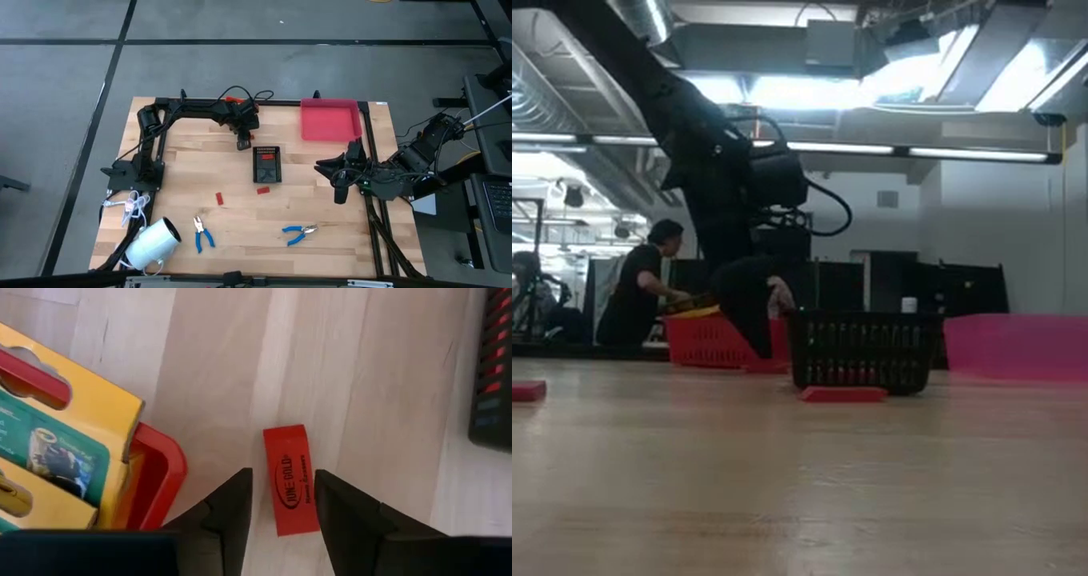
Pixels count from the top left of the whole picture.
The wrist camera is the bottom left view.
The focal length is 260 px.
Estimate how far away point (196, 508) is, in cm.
6.9
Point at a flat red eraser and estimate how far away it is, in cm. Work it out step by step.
Position in the image: (292, 478)
Opposite edges: (284, 427), (298, 532)
Size in the image = sqrt((298 - 284)**2 + (532 - 427)**2) = 106 px
Real size ~ 4.9 cm
Distance from the camera = focal length * real size / size in the image = 260 * 4.9 / 106 = 12.0 cm
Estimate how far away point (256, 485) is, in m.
0.127
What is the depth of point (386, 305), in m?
0.129
